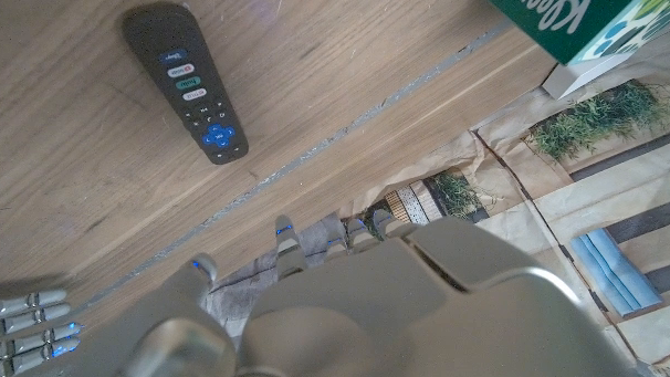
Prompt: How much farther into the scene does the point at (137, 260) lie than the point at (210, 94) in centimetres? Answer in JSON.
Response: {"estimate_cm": 17.2}

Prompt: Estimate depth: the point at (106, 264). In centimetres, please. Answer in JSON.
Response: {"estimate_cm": 32.9}

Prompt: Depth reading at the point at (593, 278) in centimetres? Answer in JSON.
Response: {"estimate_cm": 41.2}

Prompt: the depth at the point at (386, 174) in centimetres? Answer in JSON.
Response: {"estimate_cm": 54.7}

